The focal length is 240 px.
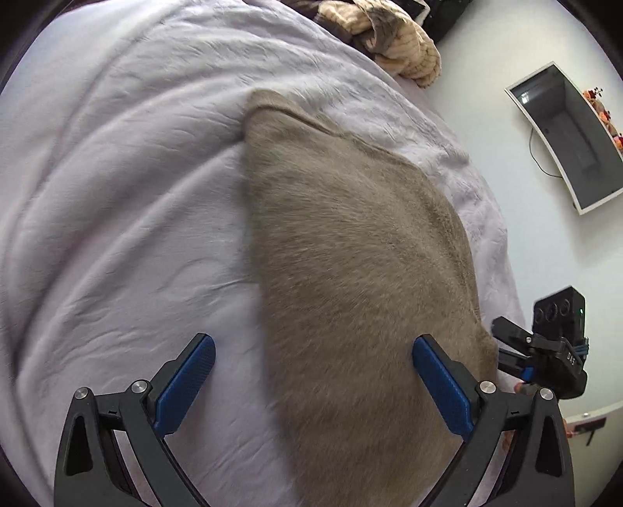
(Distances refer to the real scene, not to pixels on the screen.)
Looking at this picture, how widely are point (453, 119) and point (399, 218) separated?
142.3 cm

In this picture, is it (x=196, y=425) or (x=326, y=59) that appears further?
(x=326, y=59)

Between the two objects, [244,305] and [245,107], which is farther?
[245,107]

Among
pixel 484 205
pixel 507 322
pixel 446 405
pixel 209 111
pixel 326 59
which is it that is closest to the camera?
pixel 446 405

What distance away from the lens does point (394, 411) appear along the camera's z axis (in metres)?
0.095

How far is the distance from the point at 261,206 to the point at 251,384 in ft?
0.299

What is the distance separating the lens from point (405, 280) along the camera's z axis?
0.417 ft

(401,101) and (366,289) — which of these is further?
(401,101)

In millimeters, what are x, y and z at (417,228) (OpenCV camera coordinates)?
(75, -27, 160)

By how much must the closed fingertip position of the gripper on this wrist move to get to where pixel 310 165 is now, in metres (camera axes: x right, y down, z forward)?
(-0.002, -0.094, 0.002)

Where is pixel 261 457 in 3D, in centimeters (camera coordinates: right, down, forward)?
(-2.7, 9.8, 9.3)

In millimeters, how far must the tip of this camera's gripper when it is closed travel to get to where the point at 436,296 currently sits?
80

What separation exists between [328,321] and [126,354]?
97 millimetres

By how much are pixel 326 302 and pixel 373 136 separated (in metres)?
0.211

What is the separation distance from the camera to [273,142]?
13.4cm

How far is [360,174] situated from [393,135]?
0.158 meters

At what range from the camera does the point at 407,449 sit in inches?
3.67

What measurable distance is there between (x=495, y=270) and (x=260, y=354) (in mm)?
367

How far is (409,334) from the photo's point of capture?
114mm

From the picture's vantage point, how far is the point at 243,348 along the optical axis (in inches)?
4.44

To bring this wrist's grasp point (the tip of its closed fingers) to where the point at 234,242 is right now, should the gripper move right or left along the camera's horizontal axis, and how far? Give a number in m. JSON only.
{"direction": "left", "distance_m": 0.045}

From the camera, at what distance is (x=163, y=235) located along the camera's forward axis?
106 millimetres

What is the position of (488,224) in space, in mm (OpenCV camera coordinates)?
(297, -71, 326)

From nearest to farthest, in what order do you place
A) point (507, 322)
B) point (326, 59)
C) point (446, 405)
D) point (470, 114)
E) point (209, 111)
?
point (446, 405)
point (209, 111)
point (507, 322)
point (326, 59)
point (470, 114)

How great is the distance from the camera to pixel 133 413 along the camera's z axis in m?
0.047

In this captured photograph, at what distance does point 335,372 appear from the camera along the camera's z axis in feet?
0.311

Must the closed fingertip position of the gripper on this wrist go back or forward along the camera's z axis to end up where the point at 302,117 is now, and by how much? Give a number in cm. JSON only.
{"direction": "forward", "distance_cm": 2.2}
